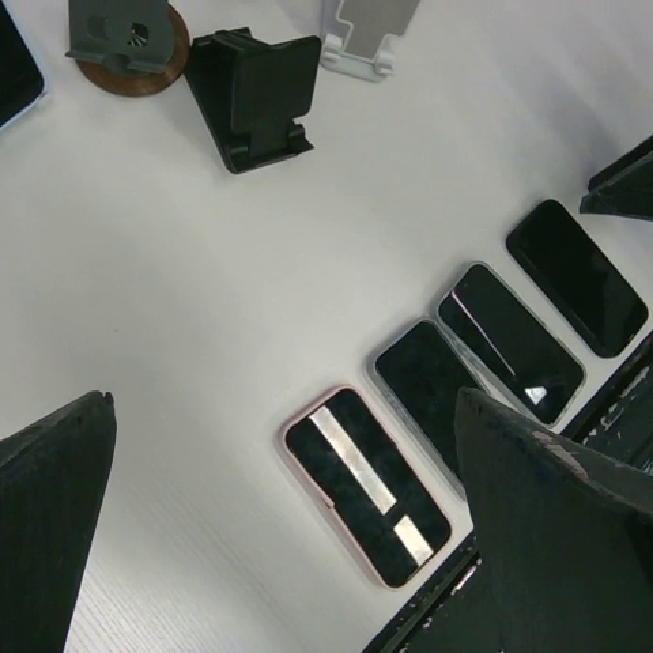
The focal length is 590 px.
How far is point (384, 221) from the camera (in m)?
0.51
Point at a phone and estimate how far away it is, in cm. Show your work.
Location: (554, 250)
Opposite edges: (526, 218), (630, 340)
Apparent size = √((630 - 526)² + (340 - 218)²) = 160 px
True size ≈ 15.1 cm
Distance from the camera = focal length · true size / apparent size = 590 · 15.1 / 160 = 55.7 cm
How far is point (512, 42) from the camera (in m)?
0.59
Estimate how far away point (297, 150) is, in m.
0.48
